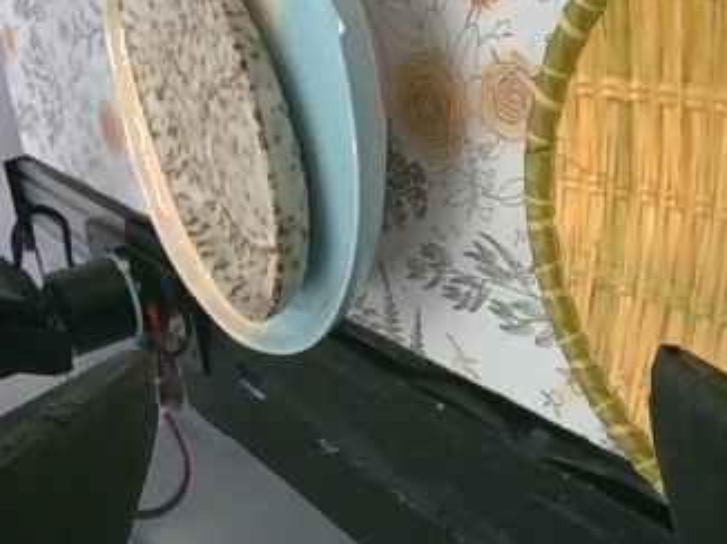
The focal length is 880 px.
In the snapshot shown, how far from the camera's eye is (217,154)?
1.143ft

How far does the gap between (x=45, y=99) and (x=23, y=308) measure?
0.775ft

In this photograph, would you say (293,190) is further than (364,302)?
No

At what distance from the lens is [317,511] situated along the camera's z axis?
0.511 meters

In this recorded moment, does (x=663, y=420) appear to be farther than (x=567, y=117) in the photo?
No

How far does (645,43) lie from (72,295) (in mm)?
469

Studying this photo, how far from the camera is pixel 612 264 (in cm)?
24.4

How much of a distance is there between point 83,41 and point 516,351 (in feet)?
1.386

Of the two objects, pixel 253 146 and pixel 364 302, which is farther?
pixel 364 302

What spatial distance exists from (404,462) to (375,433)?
2.2 centimetres

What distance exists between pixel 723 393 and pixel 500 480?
0.817ft

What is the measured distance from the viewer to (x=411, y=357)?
15.12 inches

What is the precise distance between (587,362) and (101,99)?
17.91 inches

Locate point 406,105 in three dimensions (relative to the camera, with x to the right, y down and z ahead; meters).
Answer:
(0.017, -0.062, 0.327)

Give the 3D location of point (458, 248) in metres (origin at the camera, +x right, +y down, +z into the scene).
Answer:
(0.036, -0.009, 0.327)

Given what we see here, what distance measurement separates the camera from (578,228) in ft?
0.812

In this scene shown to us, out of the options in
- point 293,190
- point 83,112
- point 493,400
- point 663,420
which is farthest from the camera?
point 83,112

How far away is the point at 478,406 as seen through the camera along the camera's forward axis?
35.3cm

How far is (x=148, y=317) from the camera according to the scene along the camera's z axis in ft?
2.029

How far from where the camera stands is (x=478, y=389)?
350mm

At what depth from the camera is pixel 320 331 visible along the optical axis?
1.056 feet

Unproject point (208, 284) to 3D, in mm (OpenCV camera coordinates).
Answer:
(-69, 5, 397)

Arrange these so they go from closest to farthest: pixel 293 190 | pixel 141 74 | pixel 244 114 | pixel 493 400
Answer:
pixel 293 190 < pixel 244 114 < pixel 493 400 < pixel 141 74
